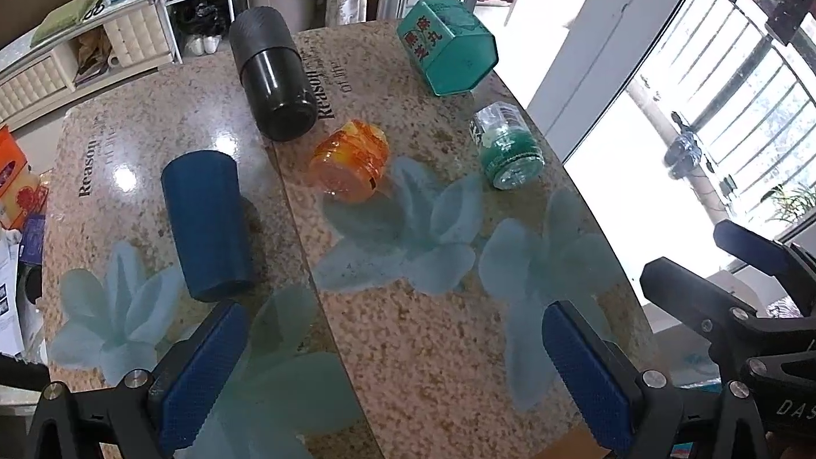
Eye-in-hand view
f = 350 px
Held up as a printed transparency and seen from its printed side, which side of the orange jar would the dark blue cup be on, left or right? Left.
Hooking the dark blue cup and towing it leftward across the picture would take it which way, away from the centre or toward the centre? Away from the centre.
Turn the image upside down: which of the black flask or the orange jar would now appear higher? The orange jar.
